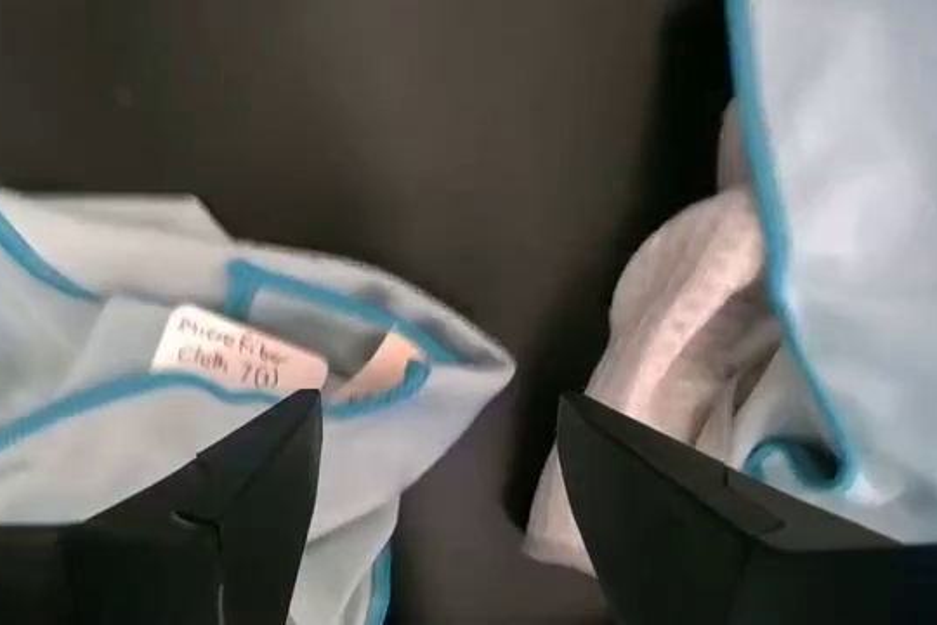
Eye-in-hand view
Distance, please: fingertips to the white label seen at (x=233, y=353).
About 77mm.
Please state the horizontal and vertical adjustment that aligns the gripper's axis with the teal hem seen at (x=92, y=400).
Left by 97mm and down by 23mm.
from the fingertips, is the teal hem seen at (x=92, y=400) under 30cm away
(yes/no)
Yes.
